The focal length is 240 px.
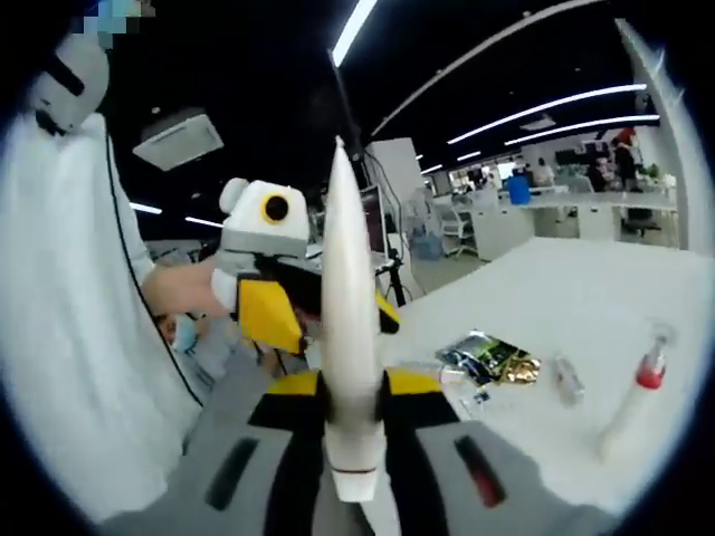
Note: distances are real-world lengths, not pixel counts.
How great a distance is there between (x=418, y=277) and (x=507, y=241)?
1292 millimetres

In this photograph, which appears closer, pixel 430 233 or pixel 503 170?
pixel 430 233

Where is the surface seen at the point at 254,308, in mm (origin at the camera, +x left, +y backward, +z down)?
(50, -105, 21)

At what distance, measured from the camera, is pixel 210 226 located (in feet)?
14.822

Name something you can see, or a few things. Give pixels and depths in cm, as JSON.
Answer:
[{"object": "ceiling AC cassette", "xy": [179, 137], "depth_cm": 175.1}]

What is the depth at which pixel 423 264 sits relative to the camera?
11.939ft

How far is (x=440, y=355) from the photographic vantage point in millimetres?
413

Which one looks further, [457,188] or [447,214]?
[457,188]

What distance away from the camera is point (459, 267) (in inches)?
115.68

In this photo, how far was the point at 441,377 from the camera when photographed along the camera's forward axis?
331 mm

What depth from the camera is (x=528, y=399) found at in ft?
0.744

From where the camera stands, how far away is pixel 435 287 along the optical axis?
2558 mm

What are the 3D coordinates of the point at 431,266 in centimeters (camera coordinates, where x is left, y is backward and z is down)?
(-114.8, -340.8, 0.0)

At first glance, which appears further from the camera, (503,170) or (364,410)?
(503,170)

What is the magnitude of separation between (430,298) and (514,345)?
1.158 feet

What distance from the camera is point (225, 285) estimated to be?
0.426ft

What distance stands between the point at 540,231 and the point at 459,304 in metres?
2.675

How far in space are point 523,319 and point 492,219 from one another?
2.563m
